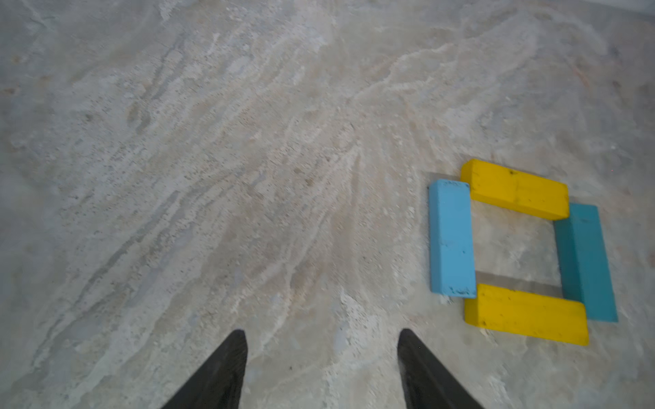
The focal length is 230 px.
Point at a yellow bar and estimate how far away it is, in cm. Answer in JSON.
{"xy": [506, 310], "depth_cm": 17.2}
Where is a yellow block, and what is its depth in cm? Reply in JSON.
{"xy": [517, 191], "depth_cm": 19.6}
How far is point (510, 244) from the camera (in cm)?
20.1
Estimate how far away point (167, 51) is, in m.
0.206
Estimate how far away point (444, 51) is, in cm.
24.2
